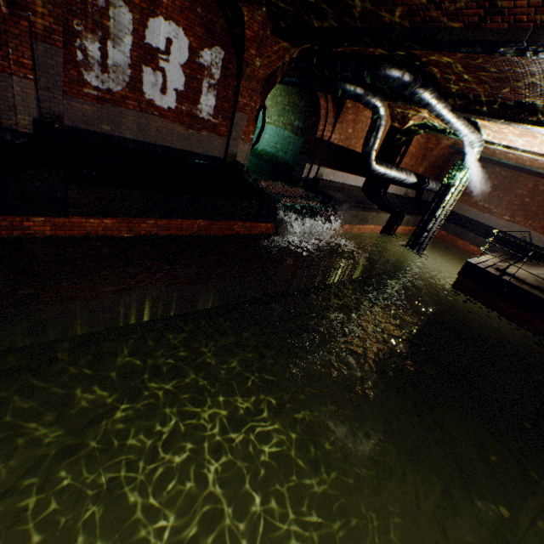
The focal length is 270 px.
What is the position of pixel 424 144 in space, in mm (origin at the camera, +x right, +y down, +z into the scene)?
(9887, -8289, 17625)

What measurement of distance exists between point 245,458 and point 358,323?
890 centimetres

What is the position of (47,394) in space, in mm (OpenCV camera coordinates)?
(-5447, 2976, 6590)

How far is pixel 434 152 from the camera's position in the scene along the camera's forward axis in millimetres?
17719

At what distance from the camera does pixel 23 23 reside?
215 inches

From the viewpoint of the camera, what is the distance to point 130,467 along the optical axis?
20.2 ft

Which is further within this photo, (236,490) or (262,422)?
(262,422)

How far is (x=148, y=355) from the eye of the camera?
8281 mm

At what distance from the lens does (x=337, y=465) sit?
761 cm

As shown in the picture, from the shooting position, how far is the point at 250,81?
8.52 m

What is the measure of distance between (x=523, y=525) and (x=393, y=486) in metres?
2.84

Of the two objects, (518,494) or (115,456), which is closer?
(115,456)

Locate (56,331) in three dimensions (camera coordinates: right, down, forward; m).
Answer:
(-5.65, 1.57, 7.13)

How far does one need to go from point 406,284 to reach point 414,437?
13.2m

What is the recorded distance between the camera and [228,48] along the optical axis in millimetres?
7957

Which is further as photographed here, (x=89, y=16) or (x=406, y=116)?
(x=406, y=116)

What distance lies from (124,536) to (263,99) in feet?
39.9

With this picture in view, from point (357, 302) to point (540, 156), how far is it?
9.83 meters

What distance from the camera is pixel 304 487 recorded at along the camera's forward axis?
7.01 meters

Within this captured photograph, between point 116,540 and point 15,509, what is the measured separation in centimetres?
199

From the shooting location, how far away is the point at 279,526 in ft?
20.3

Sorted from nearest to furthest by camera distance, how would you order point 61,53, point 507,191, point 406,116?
point 61,53 → point 406,116 → point 507,191

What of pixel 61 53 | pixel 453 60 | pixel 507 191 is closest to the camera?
pixel 61 53
